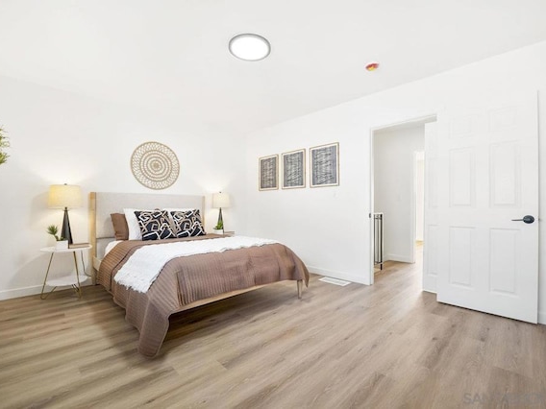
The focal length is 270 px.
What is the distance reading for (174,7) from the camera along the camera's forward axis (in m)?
1.97

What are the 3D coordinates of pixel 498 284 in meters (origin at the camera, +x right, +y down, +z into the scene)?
(2.14, 0.76, 2.59)

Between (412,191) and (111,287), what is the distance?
4.81m

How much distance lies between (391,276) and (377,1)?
11.2 feet

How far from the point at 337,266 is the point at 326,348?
1997mm

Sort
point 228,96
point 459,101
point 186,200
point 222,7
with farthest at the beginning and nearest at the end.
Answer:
1. point 186,200
2. point 228,96
3. point 459,101
4. point 222,7

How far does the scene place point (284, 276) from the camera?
2.91 m

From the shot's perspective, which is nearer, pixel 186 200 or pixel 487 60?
pixel 487 60

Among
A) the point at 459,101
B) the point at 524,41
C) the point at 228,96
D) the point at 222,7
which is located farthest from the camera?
the point at 228,96

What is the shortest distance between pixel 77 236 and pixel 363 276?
3785 mm

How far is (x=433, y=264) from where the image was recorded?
3.31 metres

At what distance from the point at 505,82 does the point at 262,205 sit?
3650 millimetres

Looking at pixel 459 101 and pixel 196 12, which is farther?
pixel 459 101

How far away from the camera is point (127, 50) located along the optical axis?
8.18 feet

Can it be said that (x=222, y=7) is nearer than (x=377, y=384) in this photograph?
No

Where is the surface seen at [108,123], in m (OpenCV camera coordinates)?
(-2.30, -1.13, 3.76)

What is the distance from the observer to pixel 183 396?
149 cm

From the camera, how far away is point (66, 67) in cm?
281

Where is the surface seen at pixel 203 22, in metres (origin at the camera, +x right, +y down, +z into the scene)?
(-0.55, -1.44, 2.14)

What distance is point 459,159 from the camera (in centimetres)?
283

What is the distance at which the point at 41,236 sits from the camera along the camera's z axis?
10.6ft

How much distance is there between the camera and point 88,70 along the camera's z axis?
286cm

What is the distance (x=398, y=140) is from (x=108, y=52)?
4626mm
